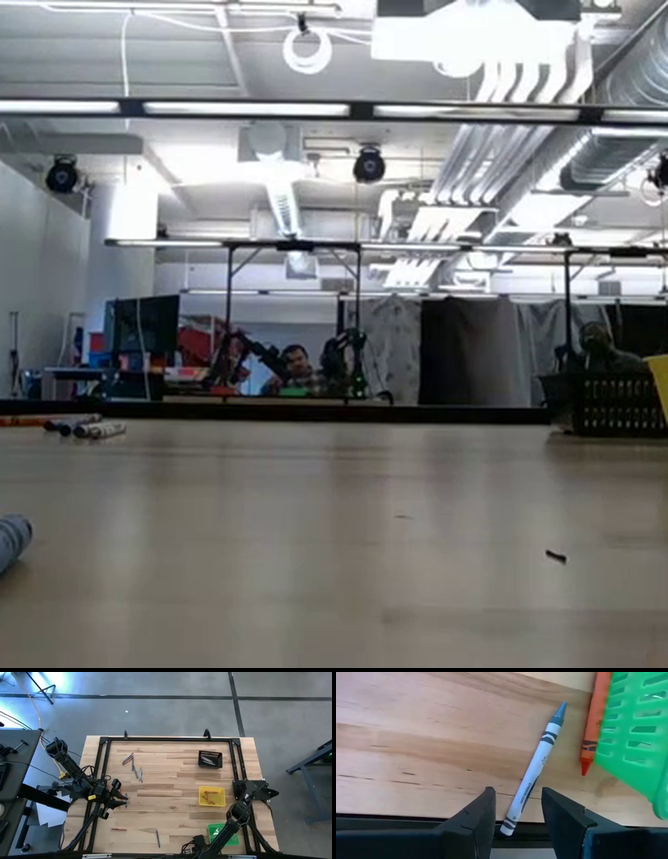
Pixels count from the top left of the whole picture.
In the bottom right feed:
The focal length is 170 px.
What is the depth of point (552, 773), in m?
0.117
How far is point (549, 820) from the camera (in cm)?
9.2
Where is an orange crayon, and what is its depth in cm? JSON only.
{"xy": [594, 719], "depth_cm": 10.6}
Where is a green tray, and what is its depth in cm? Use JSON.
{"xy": [639, 739], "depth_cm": 7.9}
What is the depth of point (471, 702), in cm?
9.5
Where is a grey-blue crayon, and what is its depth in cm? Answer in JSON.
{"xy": [535, 773], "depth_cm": 10.9}
